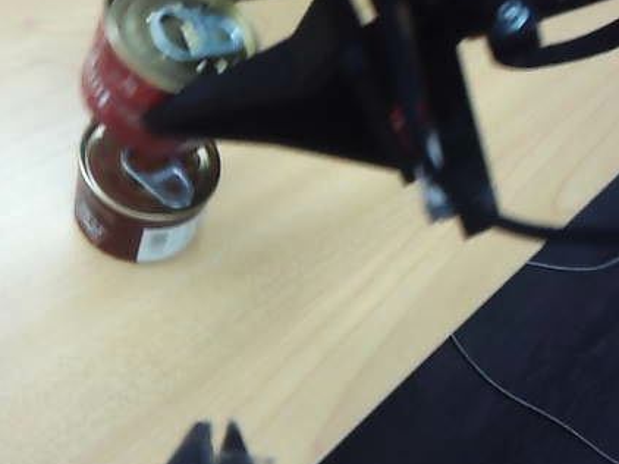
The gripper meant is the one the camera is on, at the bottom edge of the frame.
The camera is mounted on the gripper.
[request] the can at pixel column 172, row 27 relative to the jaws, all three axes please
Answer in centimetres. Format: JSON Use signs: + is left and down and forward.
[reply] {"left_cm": 2.8, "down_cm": -1.8, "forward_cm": 15.0}
